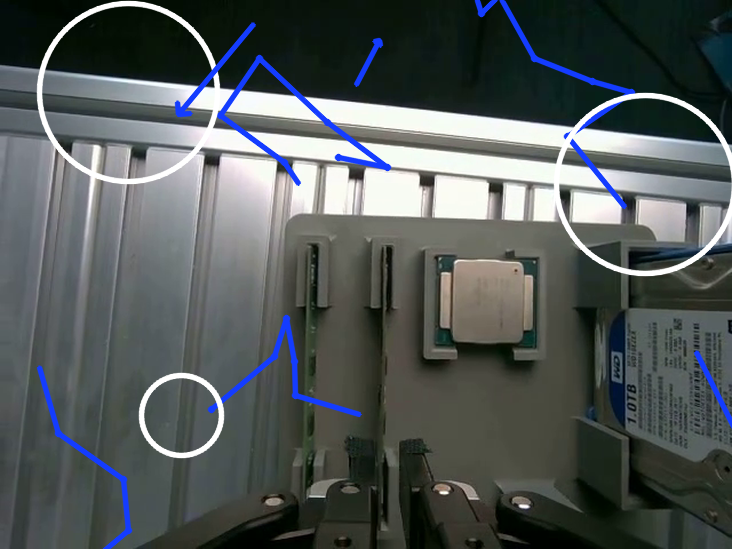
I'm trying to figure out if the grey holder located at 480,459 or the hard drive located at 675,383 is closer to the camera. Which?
hard drive
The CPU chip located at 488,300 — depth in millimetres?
231
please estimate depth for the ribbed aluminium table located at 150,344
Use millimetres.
239
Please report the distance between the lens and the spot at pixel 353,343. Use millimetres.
239
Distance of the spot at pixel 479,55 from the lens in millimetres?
1153
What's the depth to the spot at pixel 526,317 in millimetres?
234
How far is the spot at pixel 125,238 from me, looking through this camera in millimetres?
241
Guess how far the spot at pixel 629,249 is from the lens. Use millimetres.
213
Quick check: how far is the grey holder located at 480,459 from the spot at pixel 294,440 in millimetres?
100
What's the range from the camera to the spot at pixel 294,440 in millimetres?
236
